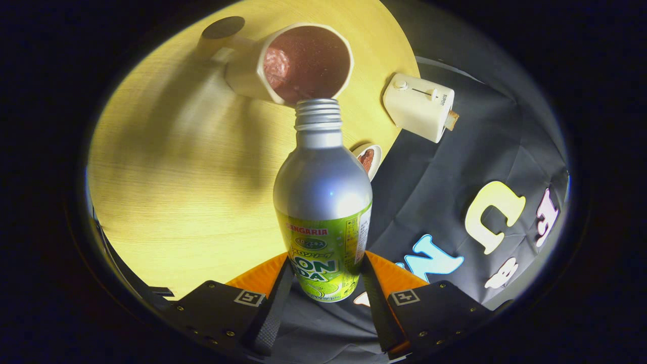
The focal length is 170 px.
Within the camera frame, is the bottle situated up or down from the cup?
Down.
The cup is fixed. To meet it, should the little white dish @ 362,148 go farther from the camera or closer to the camera? Reply with one of those two words.
Closer.
Picture-wise, does getting the cup to the little white dish @ 362,148 require moving it down or up?
Down.
With the gripper camera view in mind, would the bottle be wider than 10 centimetres?
No.
